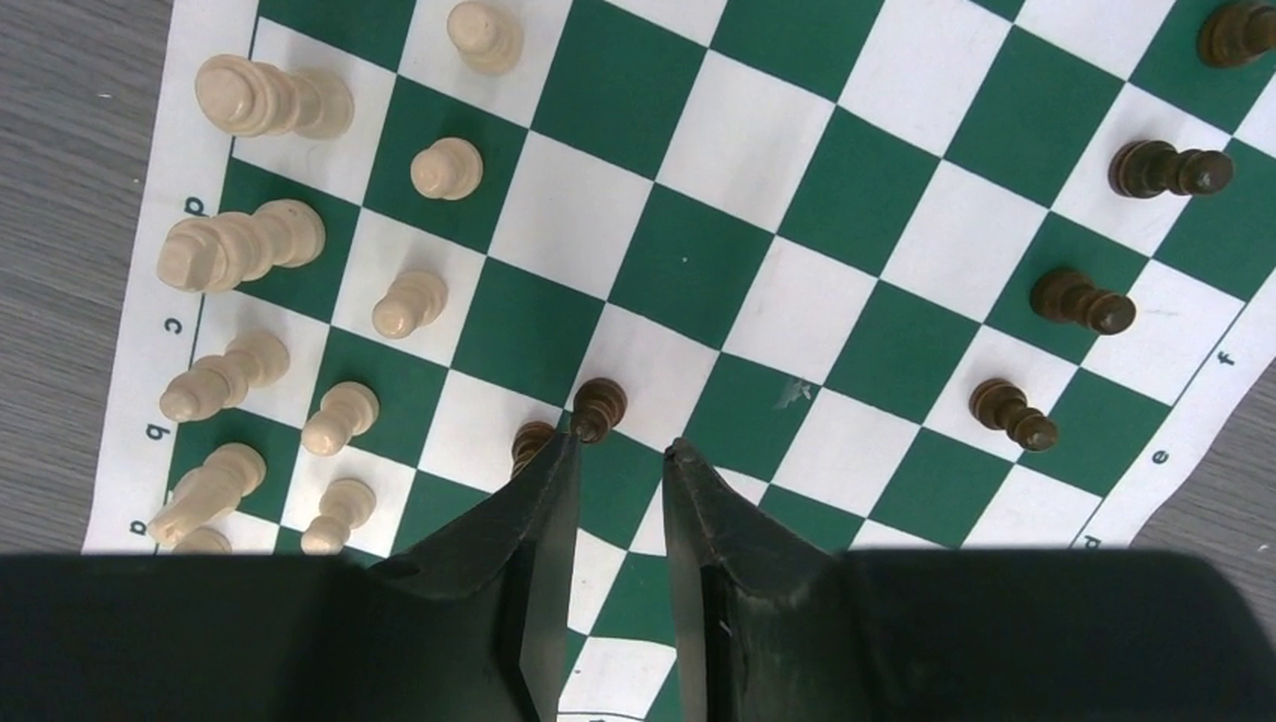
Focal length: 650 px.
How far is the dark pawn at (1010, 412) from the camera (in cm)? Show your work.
Real size ≈ 2.7 cm
Edge pixels: (977, 389), (1054, 444)
Size in pixels = √((1054 - 977)² + (444 - 389)²) = 95 px
Depth = focal length × real size / size in pixels = 650 × 2.7 / 95 = 18.5 cm
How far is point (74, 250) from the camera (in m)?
0.185
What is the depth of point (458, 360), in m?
0.198
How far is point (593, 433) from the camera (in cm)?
18.1
